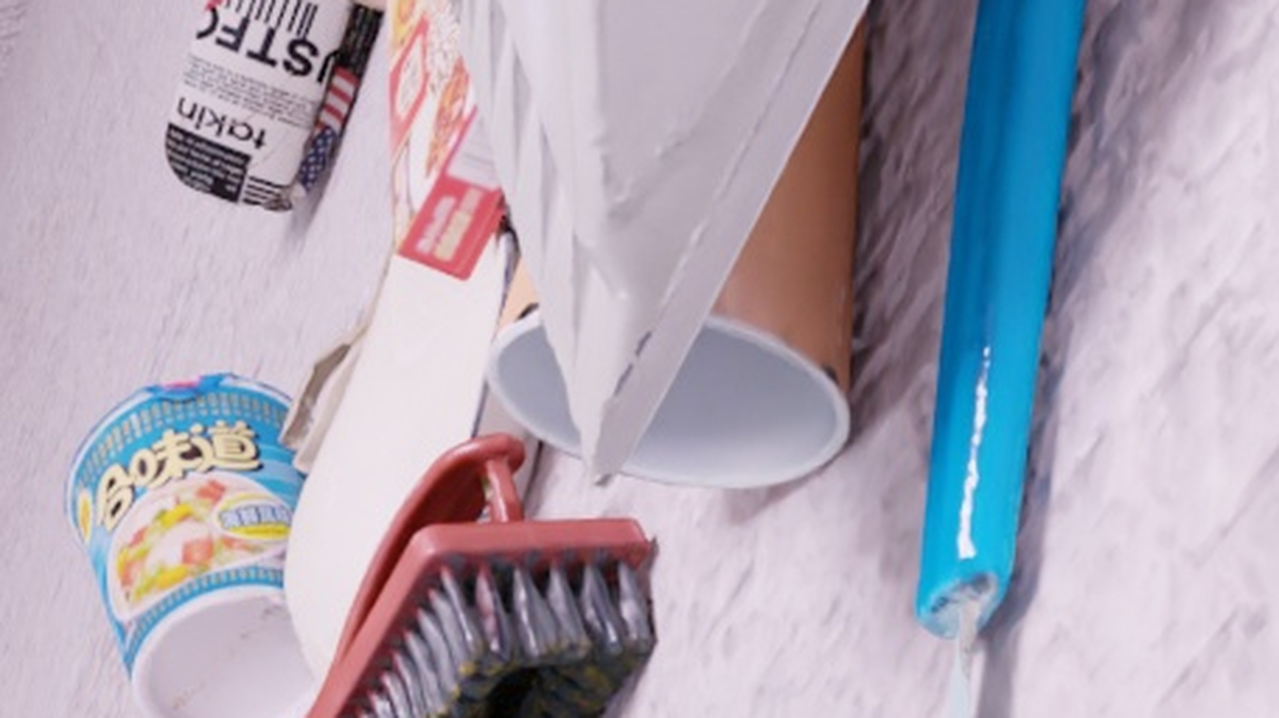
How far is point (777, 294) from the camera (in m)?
0.539
